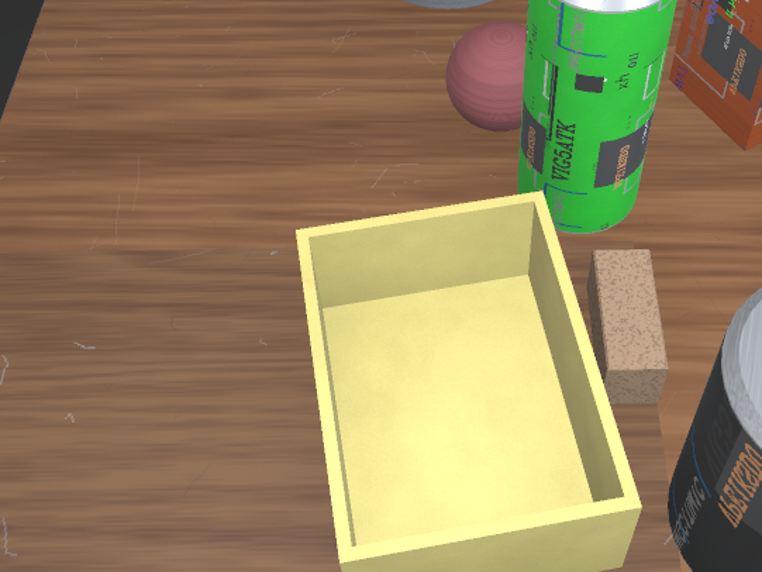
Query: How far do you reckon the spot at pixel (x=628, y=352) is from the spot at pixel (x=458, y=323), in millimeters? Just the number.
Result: 73
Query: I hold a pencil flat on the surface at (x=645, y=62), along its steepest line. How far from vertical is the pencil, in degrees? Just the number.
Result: 0
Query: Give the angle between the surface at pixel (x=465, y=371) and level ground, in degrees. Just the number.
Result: 0
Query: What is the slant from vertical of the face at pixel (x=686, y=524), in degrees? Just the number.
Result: 0
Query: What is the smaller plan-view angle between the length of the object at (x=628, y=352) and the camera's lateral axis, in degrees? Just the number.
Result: 89
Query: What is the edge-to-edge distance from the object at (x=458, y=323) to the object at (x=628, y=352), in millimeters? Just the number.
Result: 9
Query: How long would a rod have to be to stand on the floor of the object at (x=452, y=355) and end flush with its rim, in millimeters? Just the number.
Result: 49
